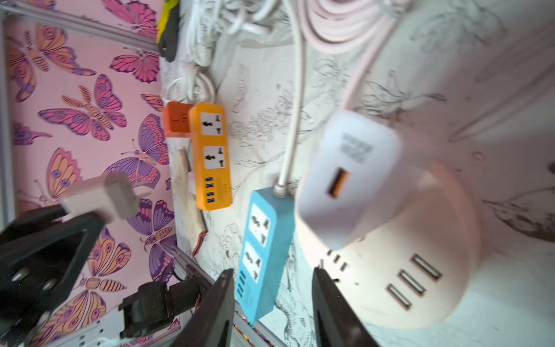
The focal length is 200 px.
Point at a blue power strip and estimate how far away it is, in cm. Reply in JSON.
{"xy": [270, 219], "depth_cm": 20.1}
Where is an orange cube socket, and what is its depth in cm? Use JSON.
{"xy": [176, 110], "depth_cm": 41.0}
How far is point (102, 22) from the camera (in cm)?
65.7
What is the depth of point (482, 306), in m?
0.104
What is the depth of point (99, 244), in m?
0.627
